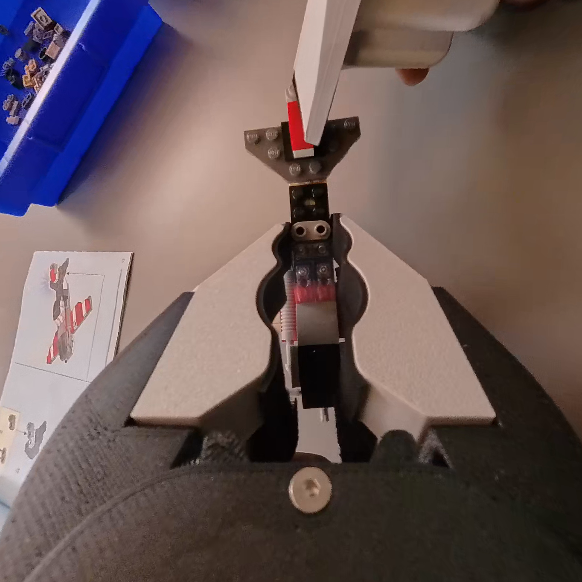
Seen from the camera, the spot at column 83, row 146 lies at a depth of 0.291 metres.
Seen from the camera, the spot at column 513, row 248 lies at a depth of 0.144 metres.
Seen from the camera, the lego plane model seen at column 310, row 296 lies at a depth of 0.134 metres.
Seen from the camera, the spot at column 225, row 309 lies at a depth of 0.090 metres.
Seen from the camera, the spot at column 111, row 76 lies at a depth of 0.265 metres.
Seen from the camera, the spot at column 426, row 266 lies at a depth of 0.160 metres.
